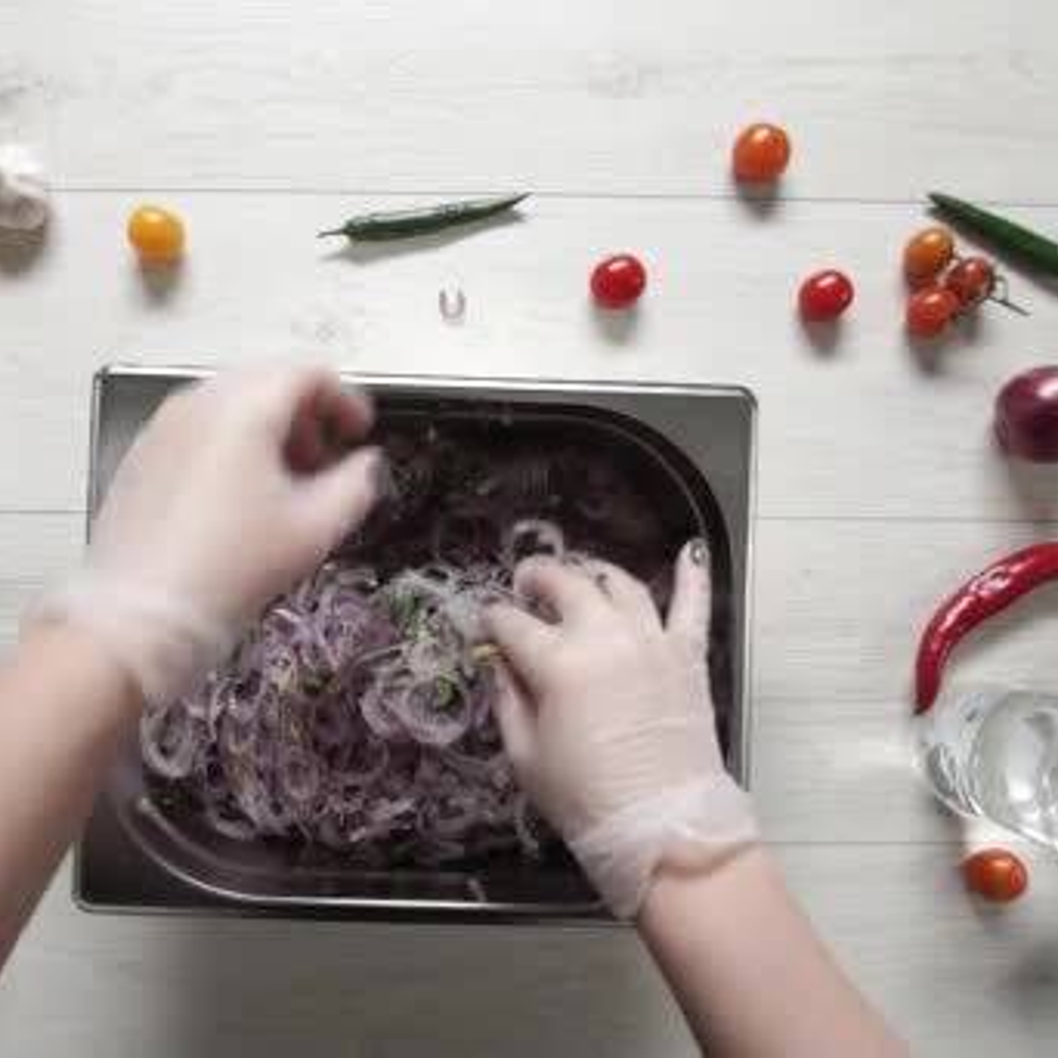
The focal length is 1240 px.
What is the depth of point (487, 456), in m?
0.63
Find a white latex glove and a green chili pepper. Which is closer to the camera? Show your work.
White latex glove: pixel (617, 722), depth: about 53.2 cm
Green chili pepper: pixel (1019, 239), depth: about 70.2 cm
Comparison: 53.2 < 70.2
Answer: white latex glove
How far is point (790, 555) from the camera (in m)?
0.70
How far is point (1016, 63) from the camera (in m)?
0.72
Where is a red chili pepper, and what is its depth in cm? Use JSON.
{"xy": [997, 601], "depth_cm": 68.5}
